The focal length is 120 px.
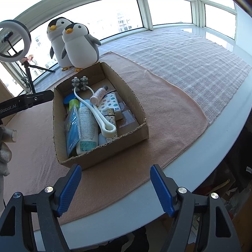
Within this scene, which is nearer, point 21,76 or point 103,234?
point 103,234

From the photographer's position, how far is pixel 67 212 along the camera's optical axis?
175mm

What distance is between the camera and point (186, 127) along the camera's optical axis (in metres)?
0.230

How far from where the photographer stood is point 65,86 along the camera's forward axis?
32.4 centimetres

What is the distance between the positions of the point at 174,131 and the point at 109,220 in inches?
8.37

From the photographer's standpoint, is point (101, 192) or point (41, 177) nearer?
point (101, 192)

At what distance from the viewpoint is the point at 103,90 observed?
294 millimetres

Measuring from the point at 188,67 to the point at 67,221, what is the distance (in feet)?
1.835

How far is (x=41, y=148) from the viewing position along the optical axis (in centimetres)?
27.5

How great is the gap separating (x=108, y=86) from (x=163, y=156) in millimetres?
242

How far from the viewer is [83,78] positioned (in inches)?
12.51

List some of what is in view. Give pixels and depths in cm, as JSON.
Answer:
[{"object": "pink cloth", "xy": [173, 116], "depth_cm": 25.0}, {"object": "massager", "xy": [95, 114], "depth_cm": 22.7}, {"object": "white tube", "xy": [86, 126], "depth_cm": 22.4}, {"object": "cardboard box", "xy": [139, 108], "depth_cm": 20.7}]

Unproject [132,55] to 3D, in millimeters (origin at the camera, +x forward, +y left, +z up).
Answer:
(439, -33, 294)

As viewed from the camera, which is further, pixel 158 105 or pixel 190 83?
pixel 190 83

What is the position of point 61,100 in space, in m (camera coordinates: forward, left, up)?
(0.313, 0.190, 0.078)

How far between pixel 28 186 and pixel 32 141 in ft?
0.483

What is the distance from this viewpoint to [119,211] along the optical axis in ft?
0.561

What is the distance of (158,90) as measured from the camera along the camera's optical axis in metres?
0.297
